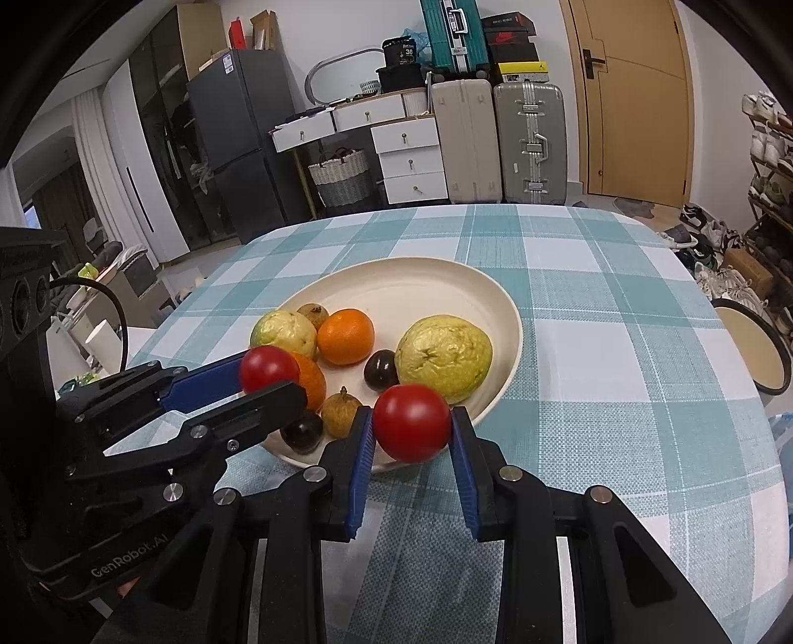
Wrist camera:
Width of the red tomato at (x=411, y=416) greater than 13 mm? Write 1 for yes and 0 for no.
1
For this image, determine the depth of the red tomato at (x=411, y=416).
104 mm
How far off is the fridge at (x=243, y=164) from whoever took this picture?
1697 mm
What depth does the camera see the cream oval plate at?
262 mm
